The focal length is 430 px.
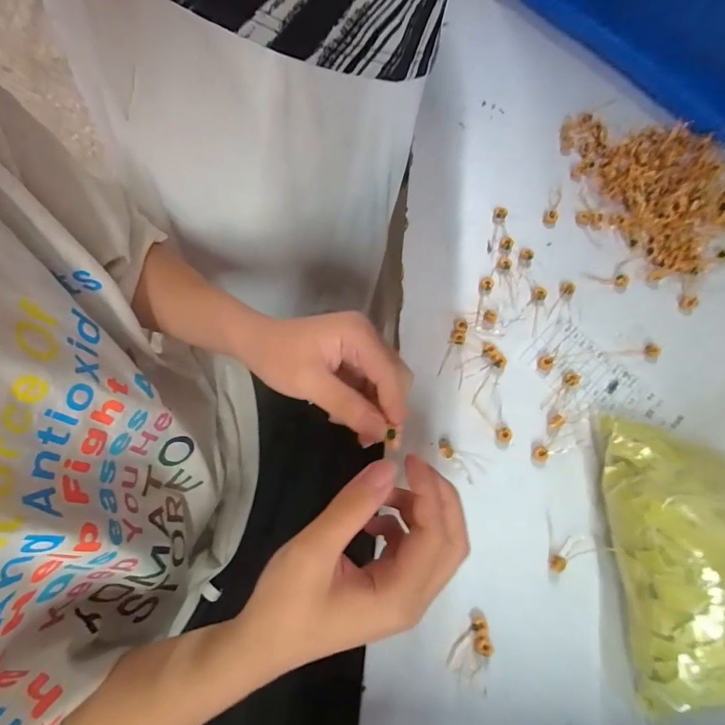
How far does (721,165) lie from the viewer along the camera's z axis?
434 millimetres

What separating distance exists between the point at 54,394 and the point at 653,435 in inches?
15.45

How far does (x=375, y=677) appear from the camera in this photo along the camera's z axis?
0.935ft

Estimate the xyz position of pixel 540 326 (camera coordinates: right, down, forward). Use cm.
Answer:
(15.1, -2.9, 38.3)

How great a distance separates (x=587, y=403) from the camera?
0.362m

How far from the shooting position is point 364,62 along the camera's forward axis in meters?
0.318

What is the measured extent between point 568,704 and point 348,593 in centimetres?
19.9

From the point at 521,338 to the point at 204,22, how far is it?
31.9 cm

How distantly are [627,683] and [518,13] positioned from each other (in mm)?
643

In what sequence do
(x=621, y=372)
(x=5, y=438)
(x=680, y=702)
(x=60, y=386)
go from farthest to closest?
1. (x=621, y=372)
2. (x=680, y=702)
3. (x=60, y=386)
4. (x=5, y=438)

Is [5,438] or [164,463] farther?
[164,463]

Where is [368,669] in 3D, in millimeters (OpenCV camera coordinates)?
(3, 212, 286)

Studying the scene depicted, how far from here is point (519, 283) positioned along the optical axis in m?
0.392

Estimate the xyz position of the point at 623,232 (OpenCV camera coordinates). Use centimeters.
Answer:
(23.7, -11.7, 41.4)

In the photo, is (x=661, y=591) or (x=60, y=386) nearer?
(x=60, y=386)

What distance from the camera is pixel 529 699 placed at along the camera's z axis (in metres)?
0.285

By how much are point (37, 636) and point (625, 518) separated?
38.8 centimetres

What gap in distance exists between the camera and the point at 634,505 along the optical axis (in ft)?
0.971

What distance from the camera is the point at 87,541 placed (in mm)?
227

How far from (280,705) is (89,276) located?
0.520m

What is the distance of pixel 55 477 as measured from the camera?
22.4cm

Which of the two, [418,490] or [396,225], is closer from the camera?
[418,490]

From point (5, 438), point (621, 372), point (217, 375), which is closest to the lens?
point (5, 438)
